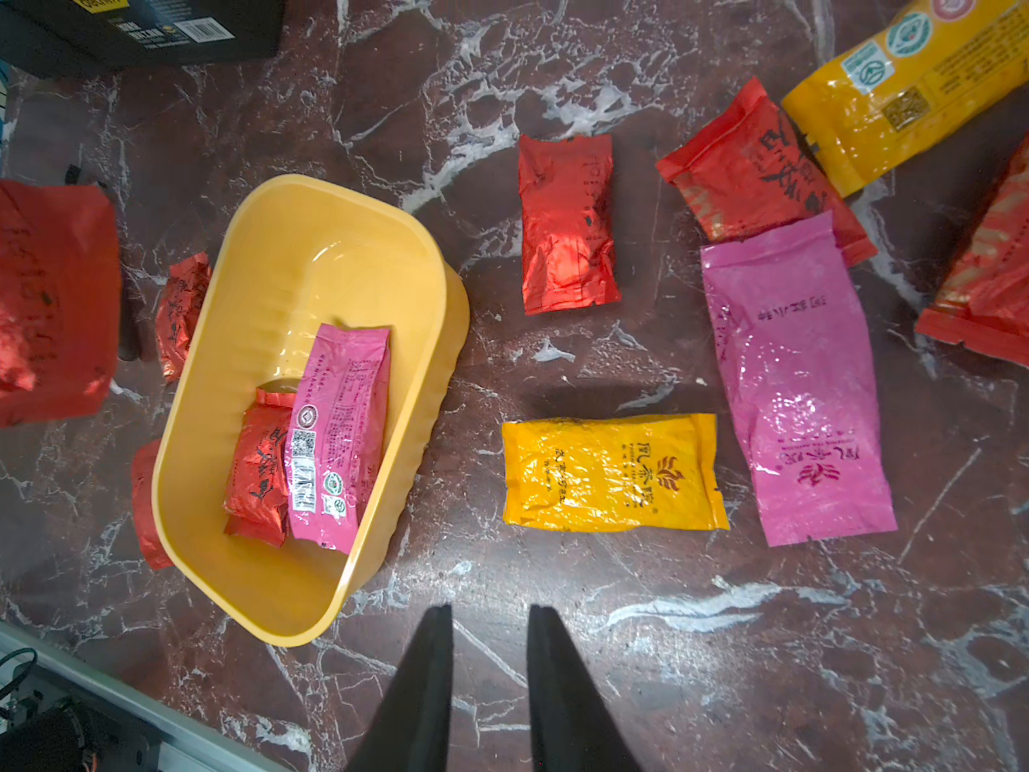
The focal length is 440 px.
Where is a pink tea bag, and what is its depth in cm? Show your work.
Position in the image: (792, 342)
Edges: (766, 232), (838, 536)
Size in pixels = √((838 − 766)² + (536 − 232)²) = 312 px
True size ≈ 13.8 cm
Distance from the camera = focal length × true size / size in pixels = 440 × 13.8 / 312 = 19.5 cm
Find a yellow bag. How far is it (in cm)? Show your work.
Position in the image: (616, 473)
Edges: (506, 476), (712, 471)
Size in pixels = √((712 − 506)² + (476 − 471)²) = 206 px
True size ≈ 10.5 cm
Distance from the camera = focal length × true size / size in pixels = 440 × 10.5 / 206 = 22.4 cm
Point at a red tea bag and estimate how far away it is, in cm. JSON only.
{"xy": [749, 183], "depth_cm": 20.7}
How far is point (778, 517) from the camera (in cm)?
21.2
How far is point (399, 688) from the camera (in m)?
0.07
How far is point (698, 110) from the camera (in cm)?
24.6
